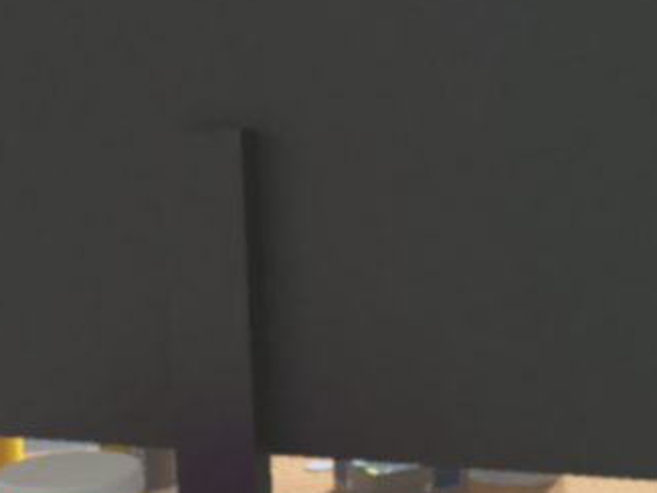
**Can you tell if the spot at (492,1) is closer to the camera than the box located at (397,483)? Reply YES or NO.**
YES

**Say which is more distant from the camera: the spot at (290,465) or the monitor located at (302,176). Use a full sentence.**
Of the spot at (290,465) and the monitor located at (302,176), the more distant from the viewpoint is the spot at (290,465).

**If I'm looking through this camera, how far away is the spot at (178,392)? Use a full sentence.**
Seen from the camera, the spot at (178,392) lies at a depth of 80.2 cm.

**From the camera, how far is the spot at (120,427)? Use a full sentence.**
The camera sees the spot at (120,427) at a depth of 85.1 cm.

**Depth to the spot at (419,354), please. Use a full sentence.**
The picture puts the spot at (419,354) at a depth of 77.0 cm.

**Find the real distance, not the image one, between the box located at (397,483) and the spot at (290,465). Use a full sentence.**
From the box located at (397,483) to the spot at (290,465) it is 15.1 cm.

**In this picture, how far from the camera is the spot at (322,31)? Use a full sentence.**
The spot at (322,31) is at a depth of 77.2 cm.

